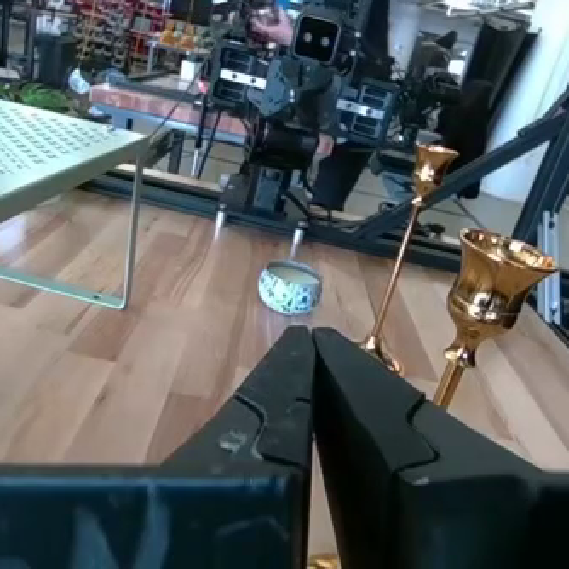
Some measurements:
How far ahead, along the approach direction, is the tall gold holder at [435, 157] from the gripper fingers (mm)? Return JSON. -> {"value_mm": 308}
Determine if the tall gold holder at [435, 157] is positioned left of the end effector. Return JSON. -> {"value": false}
